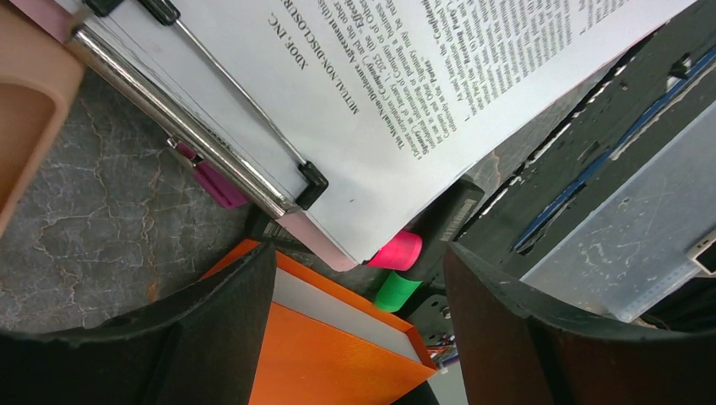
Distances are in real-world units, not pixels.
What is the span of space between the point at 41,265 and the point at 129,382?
14.0 cm

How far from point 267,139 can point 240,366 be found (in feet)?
0.250

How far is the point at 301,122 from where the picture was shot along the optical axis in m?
0.137

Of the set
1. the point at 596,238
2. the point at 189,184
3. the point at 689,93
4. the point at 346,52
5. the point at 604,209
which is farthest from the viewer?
the point at 596,238

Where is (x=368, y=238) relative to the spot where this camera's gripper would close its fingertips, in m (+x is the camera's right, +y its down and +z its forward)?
(0.004, -0.001, 0.039)

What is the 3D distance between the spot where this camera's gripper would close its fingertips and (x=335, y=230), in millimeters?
28

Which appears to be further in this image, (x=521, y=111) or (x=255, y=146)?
(x=521, y=111)

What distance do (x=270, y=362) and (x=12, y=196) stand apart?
12.9 cm

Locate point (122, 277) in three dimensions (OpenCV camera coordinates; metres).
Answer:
(-0.116, 0.035, 0.174)

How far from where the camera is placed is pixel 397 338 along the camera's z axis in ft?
0.856

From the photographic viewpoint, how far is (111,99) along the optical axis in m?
0.125

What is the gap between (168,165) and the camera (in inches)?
5.81

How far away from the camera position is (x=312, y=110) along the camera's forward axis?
0.451ft

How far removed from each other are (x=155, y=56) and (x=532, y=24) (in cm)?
15.4

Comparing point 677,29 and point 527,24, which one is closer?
point 527,24

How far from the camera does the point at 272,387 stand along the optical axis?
19.9cm

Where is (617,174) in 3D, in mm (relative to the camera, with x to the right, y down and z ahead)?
(199, -23, 283)

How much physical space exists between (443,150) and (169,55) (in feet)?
0.406

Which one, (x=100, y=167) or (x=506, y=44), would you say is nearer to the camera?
(x=100, y=167)

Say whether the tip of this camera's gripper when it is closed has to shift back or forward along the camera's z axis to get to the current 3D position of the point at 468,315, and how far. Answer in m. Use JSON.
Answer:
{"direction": "back", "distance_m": 0.036}

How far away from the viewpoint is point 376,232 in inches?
7.45

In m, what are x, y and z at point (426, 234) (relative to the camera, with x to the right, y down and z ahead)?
(0.039, 0.019, 0.227)

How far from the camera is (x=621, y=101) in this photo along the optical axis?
23.2cm

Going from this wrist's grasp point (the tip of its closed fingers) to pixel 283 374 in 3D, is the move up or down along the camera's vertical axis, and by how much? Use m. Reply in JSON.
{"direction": "down", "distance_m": 0.073}

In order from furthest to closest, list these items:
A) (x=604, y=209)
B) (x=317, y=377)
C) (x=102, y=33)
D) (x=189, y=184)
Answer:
(x=604, y=209)
(x=317, y=377)
(x=189, y=184)
(x=102, y=33)

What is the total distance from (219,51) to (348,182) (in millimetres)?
74

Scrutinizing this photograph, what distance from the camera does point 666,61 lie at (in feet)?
0.731
